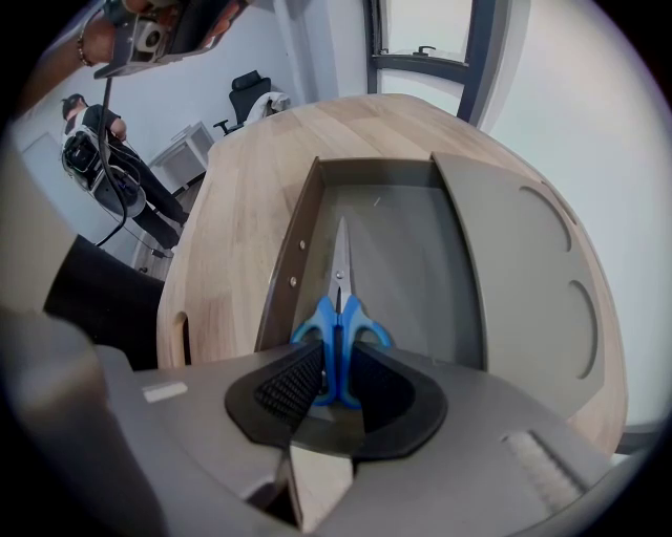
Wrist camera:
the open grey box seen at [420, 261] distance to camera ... 12.7 centimetres
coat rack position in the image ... Not in frame
